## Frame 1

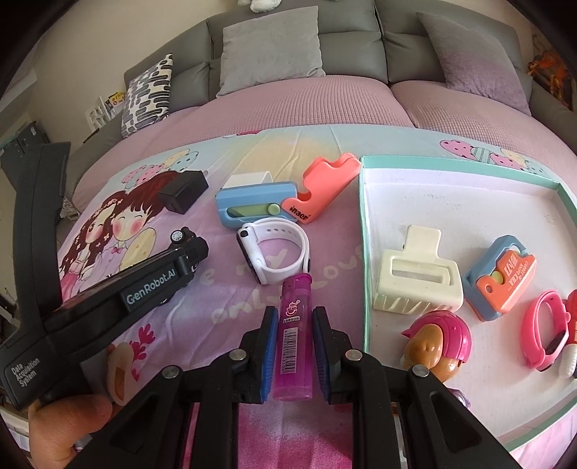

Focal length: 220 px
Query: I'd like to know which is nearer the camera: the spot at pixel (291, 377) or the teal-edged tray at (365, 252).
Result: the spot at pixel (291, 377)
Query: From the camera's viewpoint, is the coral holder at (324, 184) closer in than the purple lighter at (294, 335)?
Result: no
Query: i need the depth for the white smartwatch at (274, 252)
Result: 6.9 inches
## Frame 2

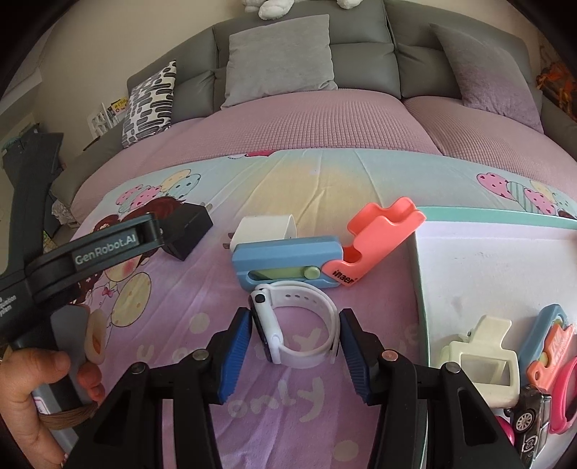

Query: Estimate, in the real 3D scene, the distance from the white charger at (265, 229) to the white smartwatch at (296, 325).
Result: 2.9 inches
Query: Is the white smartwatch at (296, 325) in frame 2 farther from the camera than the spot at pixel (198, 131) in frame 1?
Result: no
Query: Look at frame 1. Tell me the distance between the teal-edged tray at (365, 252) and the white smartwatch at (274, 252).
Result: 3.0 inches
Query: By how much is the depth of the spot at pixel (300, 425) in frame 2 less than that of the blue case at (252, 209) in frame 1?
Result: 3.3 inches
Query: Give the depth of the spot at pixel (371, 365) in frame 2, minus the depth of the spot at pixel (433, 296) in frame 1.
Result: -1.0 inches
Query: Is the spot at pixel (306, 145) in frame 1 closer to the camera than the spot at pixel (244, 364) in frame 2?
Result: no
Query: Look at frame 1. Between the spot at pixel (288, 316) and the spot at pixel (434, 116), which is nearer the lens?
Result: the spot at pixel (288, 316)
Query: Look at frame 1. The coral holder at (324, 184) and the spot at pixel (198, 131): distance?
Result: 17.3 inches
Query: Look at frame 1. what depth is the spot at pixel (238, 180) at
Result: 8.1 inches
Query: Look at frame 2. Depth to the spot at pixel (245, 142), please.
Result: 14.4 inches
